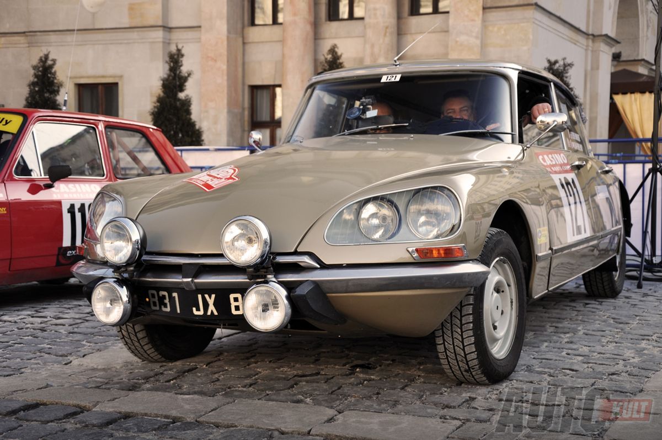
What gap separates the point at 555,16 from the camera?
26469mm

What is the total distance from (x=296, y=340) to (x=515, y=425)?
220 cm

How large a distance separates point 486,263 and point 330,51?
74.5 feet

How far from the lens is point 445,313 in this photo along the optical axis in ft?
13.1

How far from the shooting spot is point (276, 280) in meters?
3.88

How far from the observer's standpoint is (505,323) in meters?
4.52

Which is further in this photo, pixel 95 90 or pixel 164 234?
pixel 95 90

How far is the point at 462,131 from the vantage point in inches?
203

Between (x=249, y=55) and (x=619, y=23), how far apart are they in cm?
1819

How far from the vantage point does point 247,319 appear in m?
3.90

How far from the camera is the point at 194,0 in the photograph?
28672mm

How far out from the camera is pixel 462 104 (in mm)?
5312

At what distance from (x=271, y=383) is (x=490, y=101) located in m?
2.20

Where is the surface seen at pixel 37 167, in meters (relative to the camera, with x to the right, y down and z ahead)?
(-2.42, -0.43, 7.22)

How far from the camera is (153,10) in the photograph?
28.7 meters

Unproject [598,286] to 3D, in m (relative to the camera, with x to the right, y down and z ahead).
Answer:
(2.29, 0.57, 7.49)

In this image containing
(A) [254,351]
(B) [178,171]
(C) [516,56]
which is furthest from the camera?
(C) [516,56]

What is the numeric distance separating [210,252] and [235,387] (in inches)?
28.6

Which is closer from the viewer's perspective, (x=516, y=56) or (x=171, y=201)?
(x=171, y=201)

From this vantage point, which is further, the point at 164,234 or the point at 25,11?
the point at 25,11

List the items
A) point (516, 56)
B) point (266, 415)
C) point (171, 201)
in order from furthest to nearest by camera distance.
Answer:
point (516, 56) > point (171, 201) > point (266, 415)

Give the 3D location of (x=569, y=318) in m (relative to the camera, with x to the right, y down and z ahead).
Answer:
(1.77, 0.73, 6.51)

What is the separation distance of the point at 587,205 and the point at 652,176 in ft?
10.3
